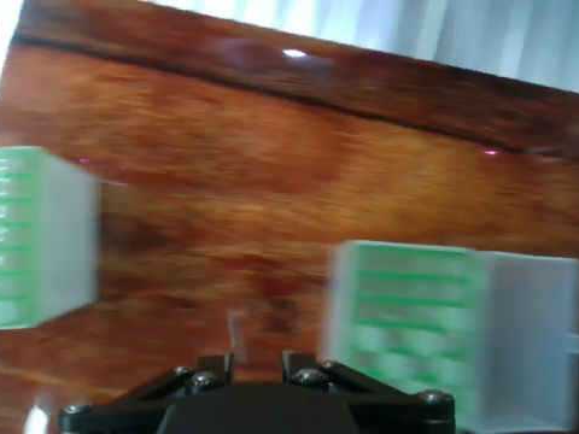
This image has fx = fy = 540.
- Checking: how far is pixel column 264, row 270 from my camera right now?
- 50.8 centimetres
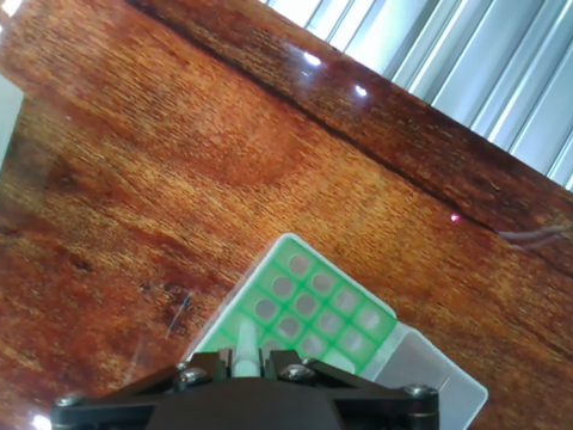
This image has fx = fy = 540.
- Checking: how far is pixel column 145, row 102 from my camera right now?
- 45.5 centimetres
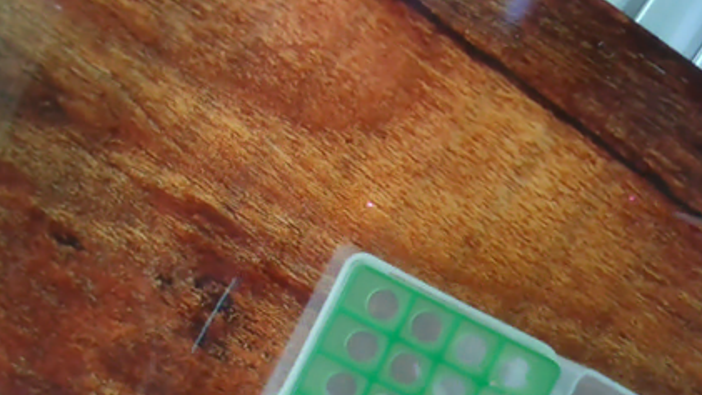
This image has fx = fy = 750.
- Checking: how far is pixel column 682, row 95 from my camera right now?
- 42.2 centimetres
